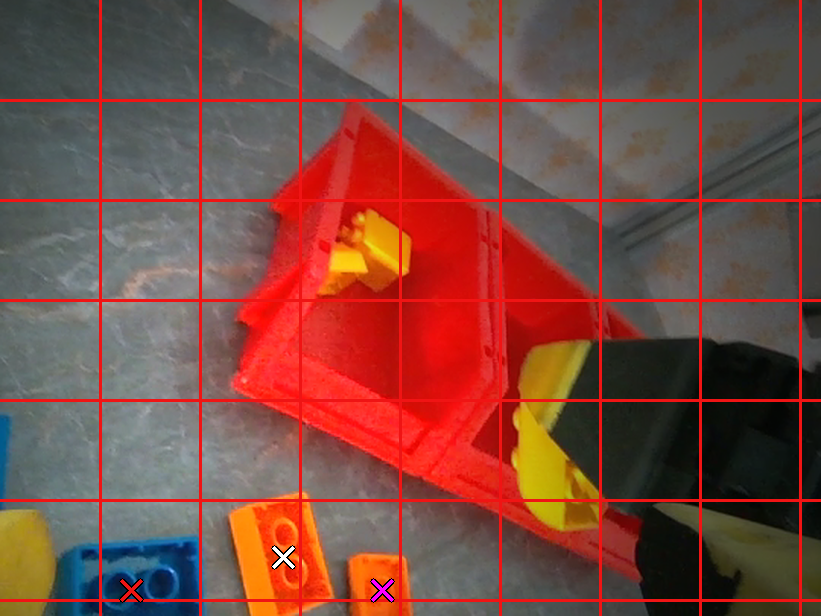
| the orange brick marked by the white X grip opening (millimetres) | 37 |
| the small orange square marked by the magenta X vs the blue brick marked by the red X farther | small orange square |
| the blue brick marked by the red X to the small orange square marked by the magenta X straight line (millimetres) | 134 |
